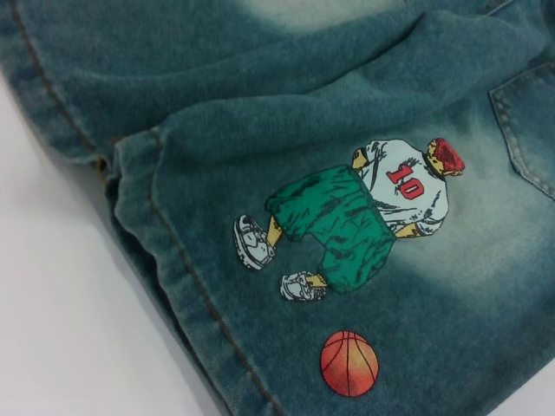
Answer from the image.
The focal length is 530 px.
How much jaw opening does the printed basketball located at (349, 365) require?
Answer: 0.03 m.
